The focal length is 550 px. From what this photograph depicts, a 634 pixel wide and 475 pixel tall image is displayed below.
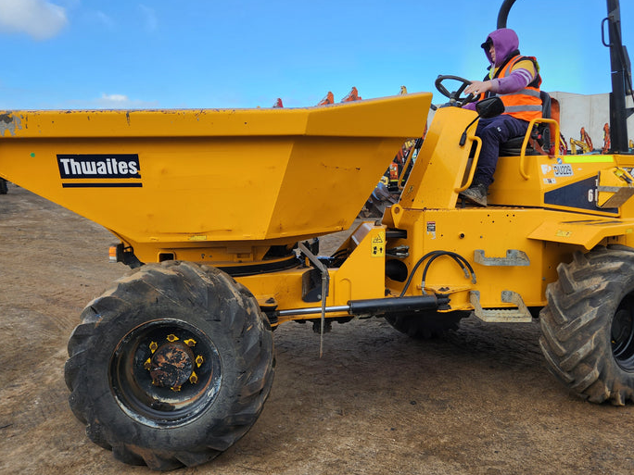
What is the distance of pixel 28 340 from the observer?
517 centimetres

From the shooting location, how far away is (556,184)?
3823 millimetres

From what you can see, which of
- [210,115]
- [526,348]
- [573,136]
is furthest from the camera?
[573,136]

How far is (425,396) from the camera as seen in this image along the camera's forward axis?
3828 millimetres

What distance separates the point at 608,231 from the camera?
3.55 m

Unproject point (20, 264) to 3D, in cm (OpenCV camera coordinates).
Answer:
(-454, 40, 864)

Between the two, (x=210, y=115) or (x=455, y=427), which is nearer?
(x=210, y=115)

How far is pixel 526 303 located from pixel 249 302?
209 centimetres

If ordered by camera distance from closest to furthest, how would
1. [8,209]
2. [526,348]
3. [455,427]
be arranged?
[455,427], [526,348], [8,209]

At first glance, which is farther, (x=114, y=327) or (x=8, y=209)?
(x=8, y=209)

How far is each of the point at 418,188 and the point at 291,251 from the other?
1.03 meters

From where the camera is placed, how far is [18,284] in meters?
7.29

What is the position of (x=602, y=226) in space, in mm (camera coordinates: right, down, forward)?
(1955, -76, 3656)

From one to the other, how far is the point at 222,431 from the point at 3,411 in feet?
5.81

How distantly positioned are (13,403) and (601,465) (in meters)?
3.65

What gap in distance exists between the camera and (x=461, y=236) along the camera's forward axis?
145 inches

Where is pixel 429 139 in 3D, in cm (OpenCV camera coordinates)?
(84, -73, 399)

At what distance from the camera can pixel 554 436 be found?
3210 millimetres

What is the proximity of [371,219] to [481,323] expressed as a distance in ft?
7.56

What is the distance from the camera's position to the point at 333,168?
3.13m

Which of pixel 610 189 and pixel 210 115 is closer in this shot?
pixel 210 115

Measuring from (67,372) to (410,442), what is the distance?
188cm

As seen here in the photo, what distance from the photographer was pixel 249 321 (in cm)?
287
